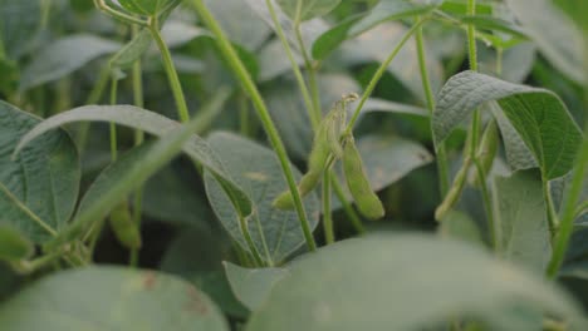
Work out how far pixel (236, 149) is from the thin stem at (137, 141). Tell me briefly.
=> Straight-line distance, pixel (236, 149) to the thin stem at (137, 141): 9.7 centimeters.
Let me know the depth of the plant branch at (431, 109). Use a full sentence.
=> The camera sees the plant branch at (431, 109) at a depth of 61.8 centimeters.
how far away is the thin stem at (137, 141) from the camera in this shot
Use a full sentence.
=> The z-distance from the camera to the thin stem at (137, 141) is 70.9 centimeters.
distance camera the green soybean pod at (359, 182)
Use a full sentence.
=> The green soybean pod at (359, 182) sits 56.9 centimeters from the camera.
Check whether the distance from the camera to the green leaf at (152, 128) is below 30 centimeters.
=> No.
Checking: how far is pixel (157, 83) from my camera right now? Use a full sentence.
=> The z-distance from the camera to pixel (157, 83) is 95.3 centimeters.
